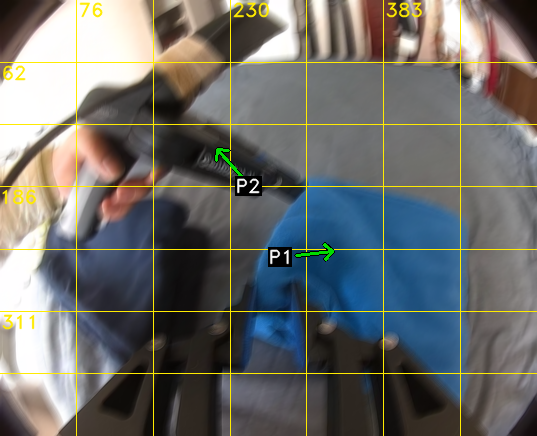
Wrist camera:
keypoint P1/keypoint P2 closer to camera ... keypoint P2
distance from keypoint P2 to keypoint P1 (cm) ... 9.9
